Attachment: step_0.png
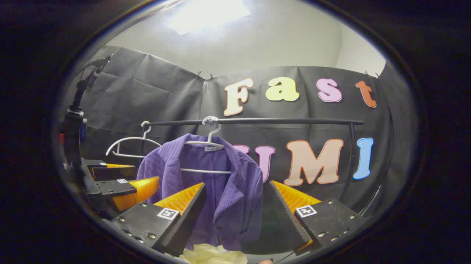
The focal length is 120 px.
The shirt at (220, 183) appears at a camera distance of 312 mm.
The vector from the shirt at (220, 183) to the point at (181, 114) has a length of 689 mm.
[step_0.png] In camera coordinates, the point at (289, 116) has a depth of 675 mm.
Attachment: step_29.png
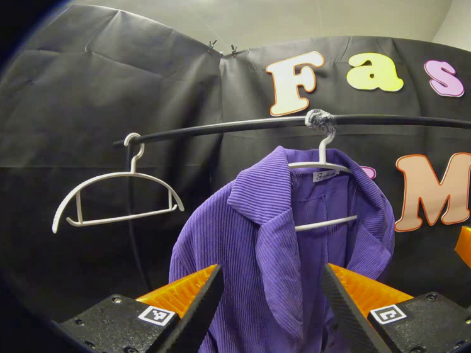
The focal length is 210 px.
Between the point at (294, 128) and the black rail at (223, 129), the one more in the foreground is the black rail at (223, 129).
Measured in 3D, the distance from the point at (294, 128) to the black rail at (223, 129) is 493 mm.
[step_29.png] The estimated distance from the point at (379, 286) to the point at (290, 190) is 133 mm.
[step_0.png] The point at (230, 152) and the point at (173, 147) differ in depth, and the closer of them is the point at (173, 147).
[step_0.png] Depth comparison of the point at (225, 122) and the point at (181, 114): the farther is the point at (181, 114).
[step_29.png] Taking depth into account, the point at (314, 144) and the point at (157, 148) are 535 mm apart.
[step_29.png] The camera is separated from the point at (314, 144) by 668 mm.
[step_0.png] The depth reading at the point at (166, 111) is 690 mm.
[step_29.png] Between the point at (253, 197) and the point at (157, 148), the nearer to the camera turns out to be the point at (253, 197).
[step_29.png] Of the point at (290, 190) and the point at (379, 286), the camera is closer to the point at (379, 286).
